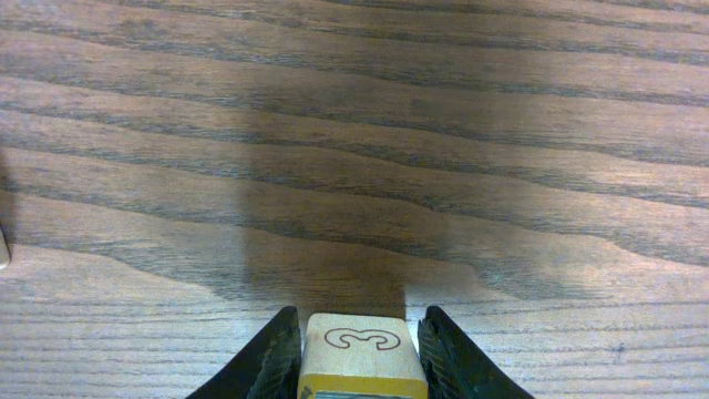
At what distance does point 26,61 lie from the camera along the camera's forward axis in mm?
99

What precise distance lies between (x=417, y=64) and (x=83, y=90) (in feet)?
0.309

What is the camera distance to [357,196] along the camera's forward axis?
10.6 centimetres

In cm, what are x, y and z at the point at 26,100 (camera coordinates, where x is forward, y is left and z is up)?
(10.0, 9.3, 2.8)

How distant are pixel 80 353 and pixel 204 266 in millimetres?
48

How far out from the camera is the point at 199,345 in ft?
0.362

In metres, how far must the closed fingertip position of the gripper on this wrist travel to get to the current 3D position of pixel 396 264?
0.023

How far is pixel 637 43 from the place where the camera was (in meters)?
0.102

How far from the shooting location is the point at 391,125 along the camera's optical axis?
0.103m

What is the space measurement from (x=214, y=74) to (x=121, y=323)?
0.080 m

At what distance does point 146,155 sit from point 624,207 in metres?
0.142

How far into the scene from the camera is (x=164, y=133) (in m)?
0.102

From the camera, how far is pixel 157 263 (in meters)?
0.107

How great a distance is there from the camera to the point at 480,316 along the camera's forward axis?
4.38 inches

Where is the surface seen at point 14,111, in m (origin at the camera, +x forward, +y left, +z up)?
(0.100, 0.096, 0.025)

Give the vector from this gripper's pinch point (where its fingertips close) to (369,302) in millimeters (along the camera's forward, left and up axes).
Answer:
(15, -5, 3)

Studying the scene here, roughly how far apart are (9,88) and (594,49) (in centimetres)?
16.5

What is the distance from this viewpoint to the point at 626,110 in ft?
0.343

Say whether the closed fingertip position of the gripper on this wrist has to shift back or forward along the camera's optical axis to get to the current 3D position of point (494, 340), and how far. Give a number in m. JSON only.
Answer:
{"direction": "forward", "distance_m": 0.017}

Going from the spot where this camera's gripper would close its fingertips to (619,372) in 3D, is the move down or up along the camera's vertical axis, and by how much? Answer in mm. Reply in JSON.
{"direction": "down", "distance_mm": 22}

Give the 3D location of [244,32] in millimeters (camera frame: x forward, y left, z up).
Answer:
(99, 31, 46)

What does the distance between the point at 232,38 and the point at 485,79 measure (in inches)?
2.84
